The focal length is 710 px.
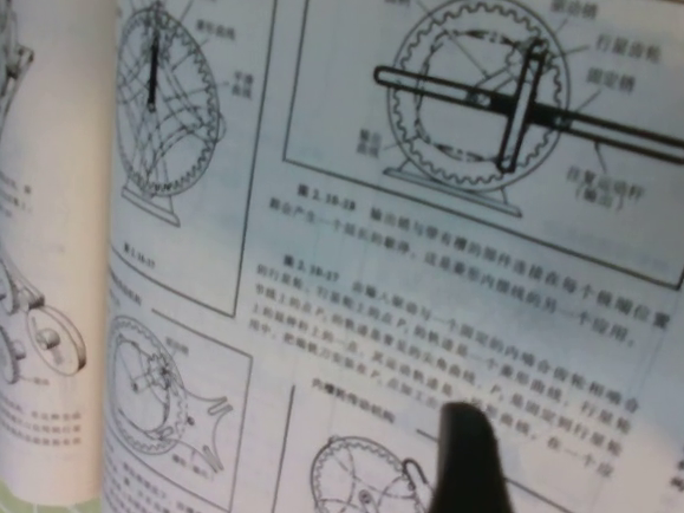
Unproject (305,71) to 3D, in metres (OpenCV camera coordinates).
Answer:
(-0.008, -0.039, 0.151)

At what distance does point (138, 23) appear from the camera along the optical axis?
17.4 centimetres

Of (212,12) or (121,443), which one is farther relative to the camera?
(121,443)

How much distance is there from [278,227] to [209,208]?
0.020 metres

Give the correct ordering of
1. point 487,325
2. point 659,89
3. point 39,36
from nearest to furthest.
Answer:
point 659,89
point 487,325
point 39,36

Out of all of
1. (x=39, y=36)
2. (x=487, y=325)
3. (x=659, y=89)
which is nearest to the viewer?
(x=659, y=89)

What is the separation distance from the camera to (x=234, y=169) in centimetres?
16.6

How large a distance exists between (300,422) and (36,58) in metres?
0.121

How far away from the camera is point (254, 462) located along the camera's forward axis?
0.187 m

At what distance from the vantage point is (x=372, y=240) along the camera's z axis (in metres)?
0.153

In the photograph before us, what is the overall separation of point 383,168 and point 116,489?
0.473ft

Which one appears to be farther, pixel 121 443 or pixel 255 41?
pixel 121 443

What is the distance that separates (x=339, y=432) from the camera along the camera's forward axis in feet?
0.562

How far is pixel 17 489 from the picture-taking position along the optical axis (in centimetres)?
25.5

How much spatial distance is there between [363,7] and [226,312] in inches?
3.15

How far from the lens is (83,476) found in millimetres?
253

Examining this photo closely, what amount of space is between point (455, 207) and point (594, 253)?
2.8cm

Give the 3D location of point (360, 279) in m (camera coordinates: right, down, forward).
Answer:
(0.004, 0.005, 0.157)

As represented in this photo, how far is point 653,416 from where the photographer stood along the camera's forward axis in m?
0.130

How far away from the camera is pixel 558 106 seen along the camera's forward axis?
12.7 centimetres

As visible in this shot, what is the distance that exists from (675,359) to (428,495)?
0.065 metres

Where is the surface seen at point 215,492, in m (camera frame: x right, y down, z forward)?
(-0.035, 0.065, 0.198)

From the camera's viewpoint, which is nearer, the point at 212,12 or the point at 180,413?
the point at 212,12
